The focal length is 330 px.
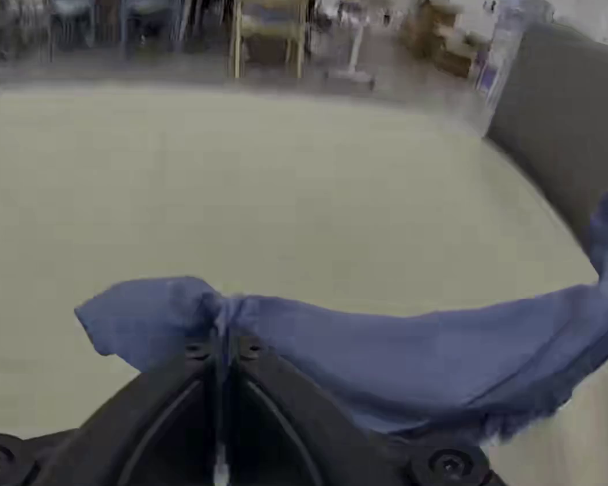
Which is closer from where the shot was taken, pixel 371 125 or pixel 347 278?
pixel 347 278

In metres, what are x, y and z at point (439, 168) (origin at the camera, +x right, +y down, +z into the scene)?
(0.328, -0.161, 0.735)

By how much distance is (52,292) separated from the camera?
316 mm

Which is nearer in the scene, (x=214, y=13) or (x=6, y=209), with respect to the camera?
(x=6, y=209)

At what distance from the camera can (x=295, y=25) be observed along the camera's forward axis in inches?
90.89

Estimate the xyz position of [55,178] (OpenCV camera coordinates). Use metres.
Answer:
(-0.411, -0.099, 0.428)

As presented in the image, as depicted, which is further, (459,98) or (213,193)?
(459,98)

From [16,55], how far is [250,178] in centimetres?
309.0

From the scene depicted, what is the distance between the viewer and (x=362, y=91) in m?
2.394

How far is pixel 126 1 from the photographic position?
72.46 inches

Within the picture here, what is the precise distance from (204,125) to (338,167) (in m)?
0.292

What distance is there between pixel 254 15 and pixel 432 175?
227.3 centimetres

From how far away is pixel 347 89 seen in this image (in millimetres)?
2330

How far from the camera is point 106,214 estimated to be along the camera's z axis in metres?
0.417

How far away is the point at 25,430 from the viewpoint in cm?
21.2

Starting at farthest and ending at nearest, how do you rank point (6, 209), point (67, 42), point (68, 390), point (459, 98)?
point (459, 98)
point (67, 42)
point (6, 209)
point (68, 390)

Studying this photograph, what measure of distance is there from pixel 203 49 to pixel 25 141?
2432mm

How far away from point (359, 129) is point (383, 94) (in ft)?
6.523

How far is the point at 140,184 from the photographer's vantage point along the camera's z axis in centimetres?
47.2

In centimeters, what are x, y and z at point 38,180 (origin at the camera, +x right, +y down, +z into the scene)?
(-43.8, -9.2, 41.3)

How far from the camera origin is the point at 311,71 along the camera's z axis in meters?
2.455

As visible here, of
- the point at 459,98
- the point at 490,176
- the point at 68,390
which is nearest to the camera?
the point at 68,390

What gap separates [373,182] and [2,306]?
640mm
